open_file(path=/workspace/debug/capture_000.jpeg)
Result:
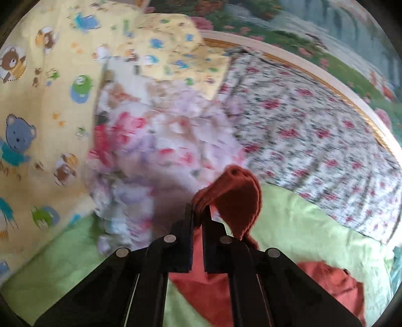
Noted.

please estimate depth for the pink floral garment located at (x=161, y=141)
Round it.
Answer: 21cm
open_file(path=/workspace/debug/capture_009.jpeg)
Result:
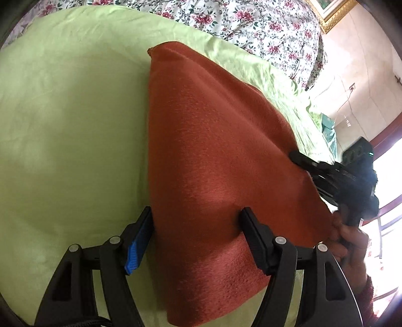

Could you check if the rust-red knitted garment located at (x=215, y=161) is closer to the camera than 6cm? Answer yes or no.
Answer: no
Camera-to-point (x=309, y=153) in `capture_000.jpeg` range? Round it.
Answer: 39cm
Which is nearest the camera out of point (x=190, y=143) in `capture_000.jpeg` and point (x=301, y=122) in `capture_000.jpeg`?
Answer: point (x=190, y=143) in `capture_000.jpeg`
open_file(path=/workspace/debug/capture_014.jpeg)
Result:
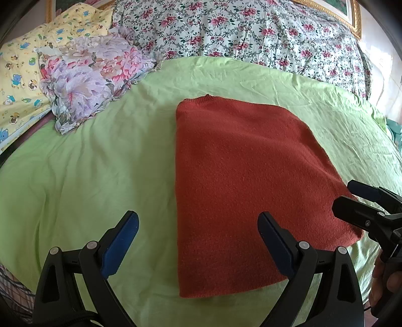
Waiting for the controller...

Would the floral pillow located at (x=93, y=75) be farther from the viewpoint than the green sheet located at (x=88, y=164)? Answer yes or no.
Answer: yes
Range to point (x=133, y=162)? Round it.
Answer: 23cm
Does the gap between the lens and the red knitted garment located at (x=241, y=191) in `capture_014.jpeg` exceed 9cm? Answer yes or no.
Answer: yes
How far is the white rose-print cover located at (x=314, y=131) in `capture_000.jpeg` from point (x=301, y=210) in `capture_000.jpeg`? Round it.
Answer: 26cm
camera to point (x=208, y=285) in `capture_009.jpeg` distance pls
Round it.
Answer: 8cm
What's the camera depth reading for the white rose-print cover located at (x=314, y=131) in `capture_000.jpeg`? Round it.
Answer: 37cm
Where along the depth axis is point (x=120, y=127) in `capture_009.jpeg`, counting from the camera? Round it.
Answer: 14cm
